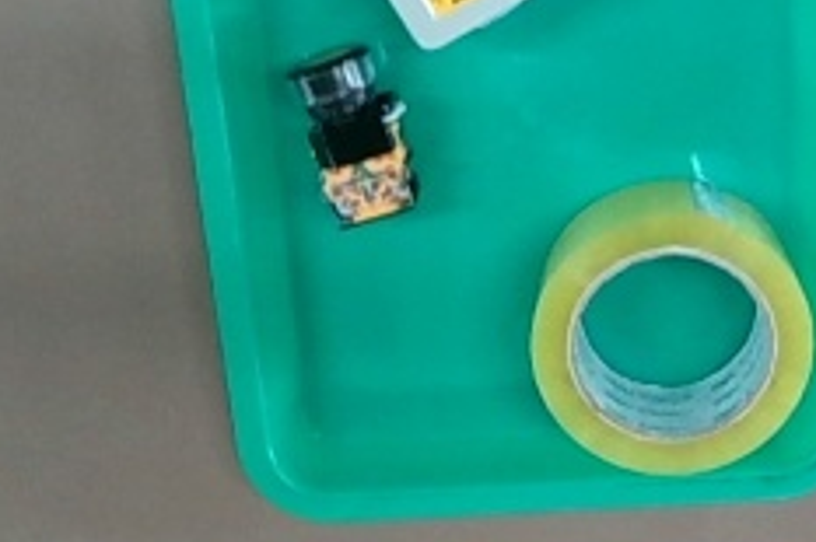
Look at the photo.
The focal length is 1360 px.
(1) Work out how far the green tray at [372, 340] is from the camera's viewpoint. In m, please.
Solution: Approx. 0.585 m.
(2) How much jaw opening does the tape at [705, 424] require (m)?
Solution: Approx. 0.107 m.
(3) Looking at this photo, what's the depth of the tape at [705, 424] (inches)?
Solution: Approx. 21.6 in.
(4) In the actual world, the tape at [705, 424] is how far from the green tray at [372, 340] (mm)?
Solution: Approx. 147 mm.
